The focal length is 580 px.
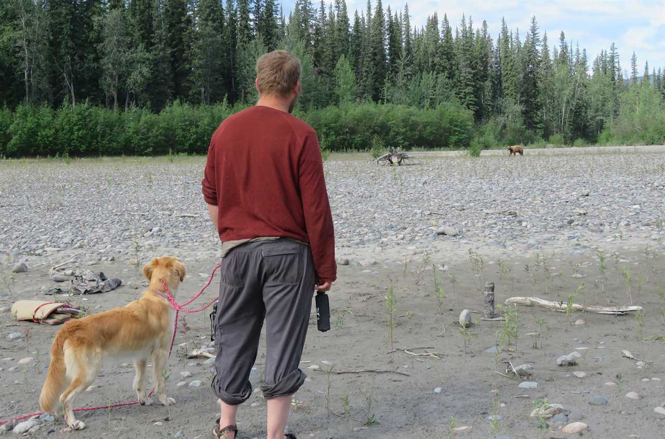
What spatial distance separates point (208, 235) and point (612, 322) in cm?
729

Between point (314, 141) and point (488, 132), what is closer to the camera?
point (314, 141)

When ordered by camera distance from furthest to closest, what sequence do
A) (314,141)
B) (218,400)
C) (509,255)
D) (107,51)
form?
(107,51)
(509,255)
(218,400)
(314,141)

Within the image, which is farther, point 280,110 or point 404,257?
point 404,257

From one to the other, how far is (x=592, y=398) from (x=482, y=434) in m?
0.97

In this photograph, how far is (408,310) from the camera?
21.4 ft

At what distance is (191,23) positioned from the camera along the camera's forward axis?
78.8 m

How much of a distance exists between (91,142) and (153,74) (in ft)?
80.4

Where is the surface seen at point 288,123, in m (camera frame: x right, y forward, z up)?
(-0.24, 3.06, 0.51)

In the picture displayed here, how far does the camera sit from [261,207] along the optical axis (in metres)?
3.09

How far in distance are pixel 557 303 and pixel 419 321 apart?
5.16 ft

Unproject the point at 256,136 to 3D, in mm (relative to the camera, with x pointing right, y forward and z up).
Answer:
(-402, 3064, 442)

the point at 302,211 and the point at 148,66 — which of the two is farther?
the point at 148,66

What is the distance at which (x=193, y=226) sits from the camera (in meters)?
11.9

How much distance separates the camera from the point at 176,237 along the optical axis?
10.8m

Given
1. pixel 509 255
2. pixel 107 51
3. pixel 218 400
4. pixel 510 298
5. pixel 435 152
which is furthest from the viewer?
pixel 107 51

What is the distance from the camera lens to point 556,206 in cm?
1284

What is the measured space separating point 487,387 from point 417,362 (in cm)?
73

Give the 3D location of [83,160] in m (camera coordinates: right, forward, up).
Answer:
(-17.82, 41.25, 4.24)

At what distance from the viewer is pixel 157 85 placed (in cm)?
7275

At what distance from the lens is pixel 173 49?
76.2 meters

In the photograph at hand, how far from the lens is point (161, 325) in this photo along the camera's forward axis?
4.25 meters

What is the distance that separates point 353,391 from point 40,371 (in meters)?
2.64
